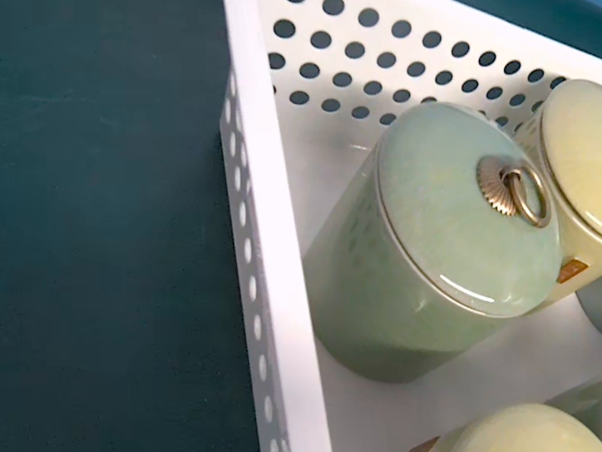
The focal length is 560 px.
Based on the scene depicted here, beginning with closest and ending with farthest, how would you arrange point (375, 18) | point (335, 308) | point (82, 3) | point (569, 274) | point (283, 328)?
point (283, 328)
point (335, 308)
point (569, 274)
point (375, 18)
point (82, 3)

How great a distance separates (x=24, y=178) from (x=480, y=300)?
0.16 m

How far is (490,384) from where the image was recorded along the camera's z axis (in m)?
0.26

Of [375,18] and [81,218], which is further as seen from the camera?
[375,18]

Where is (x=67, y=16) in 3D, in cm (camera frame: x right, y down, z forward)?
(-8.4, -7.2, 27.6)

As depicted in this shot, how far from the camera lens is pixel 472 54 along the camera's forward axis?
0.26 m

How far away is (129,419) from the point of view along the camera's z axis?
0.678 ft

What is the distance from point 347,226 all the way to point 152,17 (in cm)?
14.1

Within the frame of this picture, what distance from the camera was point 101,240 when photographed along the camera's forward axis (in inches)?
9.24

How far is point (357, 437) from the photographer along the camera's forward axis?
223 mm

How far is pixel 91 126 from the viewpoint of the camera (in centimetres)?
25.6

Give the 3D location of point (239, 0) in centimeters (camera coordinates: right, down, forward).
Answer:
(-1.5, -6.1, 19.8)

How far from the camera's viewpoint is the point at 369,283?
0.19m

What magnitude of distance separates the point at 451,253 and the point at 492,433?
0.184 ft

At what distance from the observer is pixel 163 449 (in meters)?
0.20

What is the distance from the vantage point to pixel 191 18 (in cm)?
29.9

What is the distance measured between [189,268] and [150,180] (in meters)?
0.04

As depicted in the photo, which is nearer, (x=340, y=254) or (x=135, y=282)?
(x=340, y=254)

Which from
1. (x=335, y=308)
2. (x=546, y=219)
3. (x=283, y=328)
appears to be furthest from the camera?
(x=335, y=308)

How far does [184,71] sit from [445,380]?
0.17m

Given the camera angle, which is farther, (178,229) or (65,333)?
(178,229)

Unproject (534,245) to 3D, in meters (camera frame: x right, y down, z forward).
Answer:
(0.081, 0.005, 0.187)
